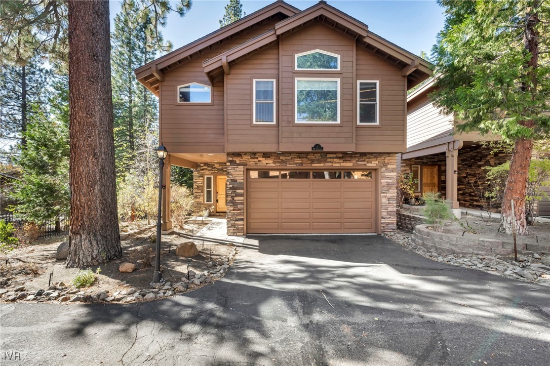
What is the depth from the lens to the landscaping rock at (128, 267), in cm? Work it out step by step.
Edges: (118, 268), (135, 268)
True span parallel to the image plane ~ 33.4 cm
Span in pixels = 135 - 118 = 17 px
Focal length ~ 230 px
Depth = focal length * true span / span in pixels = 230 * 33.4 / 17 = 451.9 cm
